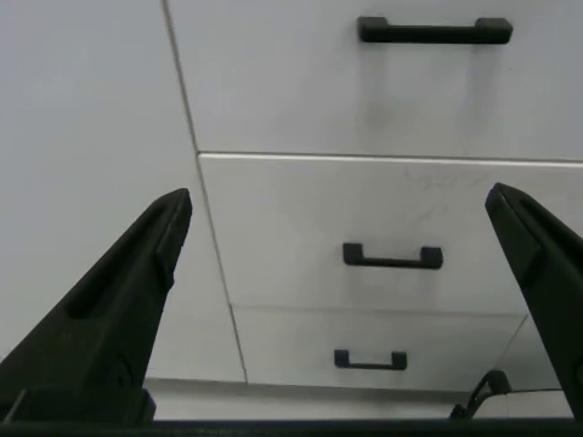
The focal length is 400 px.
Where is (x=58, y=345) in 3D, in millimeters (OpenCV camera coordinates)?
(-43, 23, 75)

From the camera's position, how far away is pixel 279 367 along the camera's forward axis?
0.581 metres

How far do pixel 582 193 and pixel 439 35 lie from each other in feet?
0.705

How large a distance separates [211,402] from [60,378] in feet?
2.325

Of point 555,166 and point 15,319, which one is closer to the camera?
point 555,166

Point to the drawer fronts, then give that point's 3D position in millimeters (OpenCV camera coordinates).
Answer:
(413, 219), at (119, 1, 382)

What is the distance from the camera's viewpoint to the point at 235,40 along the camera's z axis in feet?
0.960

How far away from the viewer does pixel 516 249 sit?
10.9 cm

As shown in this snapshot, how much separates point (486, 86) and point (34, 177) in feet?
1.345

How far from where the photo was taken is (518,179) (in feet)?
1.132

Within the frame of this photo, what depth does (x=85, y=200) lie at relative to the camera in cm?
40.6

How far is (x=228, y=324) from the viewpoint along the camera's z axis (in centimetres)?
52.0

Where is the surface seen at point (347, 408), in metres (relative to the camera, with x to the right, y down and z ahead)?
(0.099, 0.333, 0.689)

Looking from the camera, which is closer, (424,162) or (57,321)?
(57,321)

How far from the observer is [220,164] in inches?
14.25

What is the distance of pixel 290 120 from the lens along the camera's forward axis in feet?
1.080

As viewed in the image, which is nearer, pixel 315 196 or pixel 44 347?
pixel 44 347

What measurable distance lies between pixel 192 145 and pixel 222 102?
52 mm
